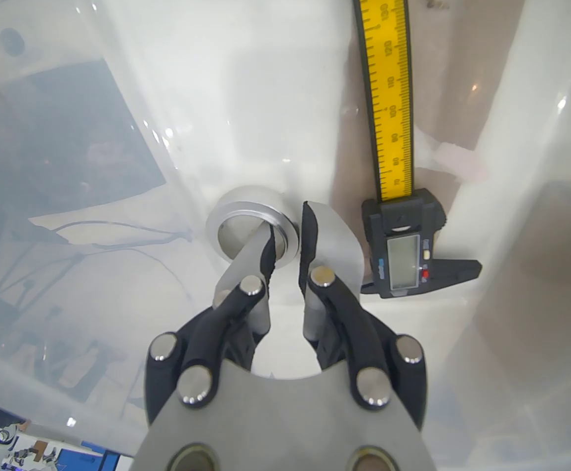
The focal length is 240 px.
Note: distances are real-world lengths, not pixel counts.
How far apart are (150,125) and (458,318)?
240mm

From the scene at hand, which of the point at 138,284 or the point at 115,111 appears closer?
the point at 115,111

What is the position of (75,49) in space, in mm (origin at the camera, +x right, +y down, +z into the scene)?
(-81, -72, 81)

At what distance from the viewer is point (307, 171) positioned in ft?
0.358

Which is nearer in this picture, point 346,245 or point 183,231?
point 346,245

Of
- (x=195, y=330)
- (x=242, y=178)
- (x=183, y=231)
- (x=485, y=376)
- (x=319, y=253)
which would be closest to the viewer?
(x=195, y=330)

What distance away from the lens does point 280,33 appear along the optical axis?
76mm

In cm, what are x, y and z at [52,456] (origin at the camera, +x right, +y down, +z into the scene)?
(-264.1, 251.5, 238.6)

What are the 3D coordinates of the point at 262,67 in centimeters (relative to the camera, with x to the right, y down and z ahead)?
(-0.8, -6.2, 8.3)

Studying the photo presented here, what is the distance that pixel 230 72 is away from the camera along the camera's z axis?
8.5 centimetres

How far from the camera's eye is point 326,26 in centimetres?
7.4

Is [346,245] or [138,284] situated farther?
[138,284]

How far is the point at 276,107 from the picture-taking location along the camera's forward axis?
9.2 centimetres

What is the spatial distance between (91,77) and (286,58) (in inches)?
3.12

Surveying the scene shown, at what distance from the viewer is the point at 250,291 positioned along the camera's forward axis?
0.275ft

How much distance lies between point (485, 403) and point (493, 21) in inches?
9.22

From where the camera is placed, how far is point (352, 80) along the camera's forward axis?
8.4cm

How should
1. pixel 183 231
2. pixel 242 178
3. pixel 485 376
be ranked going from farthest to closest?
pixel 485 376 → pixel 183 231 → pixel 242 178

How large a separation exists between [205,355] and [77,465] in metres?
3.995

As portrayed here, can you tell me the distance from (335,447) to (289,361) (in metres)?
0.227

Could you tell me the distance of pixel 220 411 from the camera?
0.187 feet

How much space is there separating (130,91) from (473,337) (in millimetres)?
270

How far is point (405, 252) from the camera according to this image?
11.4cm
